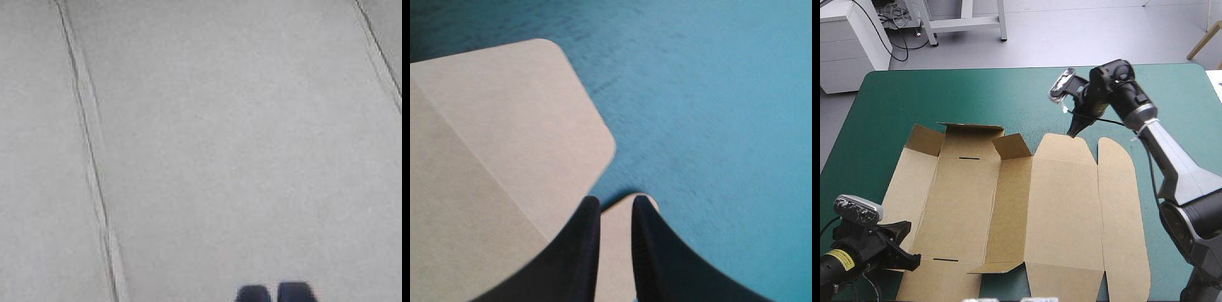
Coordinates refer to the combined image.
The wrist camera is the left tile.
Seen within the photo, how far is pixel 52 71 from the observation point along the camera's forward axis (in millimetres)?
359

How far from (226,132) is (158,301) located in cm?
9.7

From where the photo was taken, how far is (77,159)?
0.335 metres

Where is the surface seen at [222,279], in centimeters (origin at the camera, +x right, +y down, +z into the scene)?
(1.1, 6.3, 30.3)

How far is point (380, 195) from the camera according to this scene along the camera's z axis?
0.315m

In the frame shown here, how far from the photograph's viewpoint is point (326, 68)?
1.147ft

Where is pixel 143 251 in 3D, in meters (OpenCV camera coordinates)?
(-0.029, 0.051, 0.312)

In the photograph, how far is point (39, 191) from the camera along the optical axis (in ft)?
1.079

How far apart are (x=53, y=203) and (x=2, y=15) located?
12.4 centimetres

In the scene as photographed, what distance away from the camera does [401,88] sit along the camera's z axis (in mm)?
341

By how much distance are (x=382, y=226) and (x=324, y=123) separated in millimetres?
66

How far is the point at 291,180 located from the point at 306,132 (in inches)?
1.19

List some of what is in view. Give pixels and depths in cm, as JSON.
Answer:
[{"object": "wide flat panel", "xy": [249, 136], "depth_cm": 33.5}]

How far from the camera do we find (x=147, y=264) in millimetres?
309

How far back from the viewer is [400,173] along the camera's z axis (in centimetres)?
31.9
